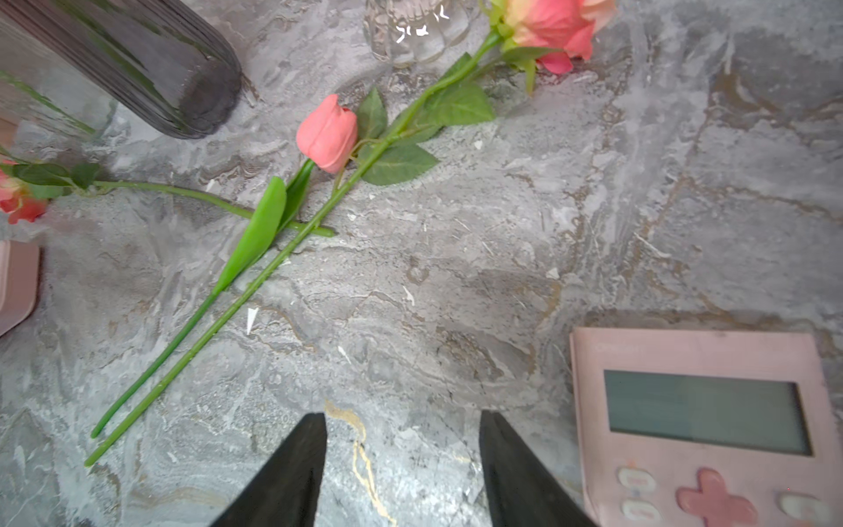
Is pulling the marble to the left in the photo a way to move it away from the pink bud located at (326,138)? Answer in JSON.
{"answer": "no"}
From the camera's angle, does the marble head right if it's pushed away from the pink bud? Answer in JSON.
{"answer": "yes"}
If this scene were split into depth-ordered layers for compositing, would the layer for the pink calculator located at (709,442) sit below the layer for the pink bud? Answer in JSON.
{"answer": "no"}
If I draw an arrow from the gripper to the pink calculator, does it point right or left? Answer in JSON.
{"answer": "right"}
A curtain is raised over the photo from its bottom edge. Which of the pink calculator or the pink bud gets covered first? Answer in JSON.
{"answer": "the pink calculator"}
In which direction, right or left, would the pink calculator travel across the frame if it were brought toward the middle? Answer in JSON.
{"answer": "left"}
